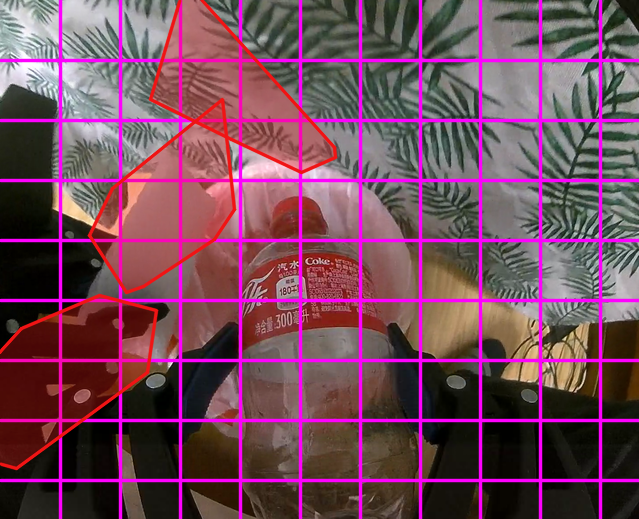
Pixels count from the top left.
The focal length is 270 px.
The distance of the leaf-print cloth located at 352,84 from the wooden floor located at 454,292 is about 18.6 inches.
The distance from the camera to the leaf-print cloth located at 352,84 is 6.0 inches.
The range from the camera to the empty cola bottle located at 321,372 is 3.0 inches.
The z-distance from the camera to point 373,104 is 6.5 inches.
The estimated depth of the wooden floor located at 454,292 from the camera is 19.9 inches.
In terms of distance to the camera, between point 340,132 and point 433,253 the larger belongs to point 433,253.
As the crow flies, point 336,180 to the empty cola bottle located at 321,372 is 9.5 inches.
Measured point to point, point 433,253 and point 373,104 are 8.9 inches apart.
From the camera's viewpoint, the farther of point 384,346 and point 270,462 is point 384,346.
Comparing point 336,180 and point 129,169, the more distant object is point 129,169.
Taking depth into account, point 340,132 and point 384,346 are 7.4 inches apart.
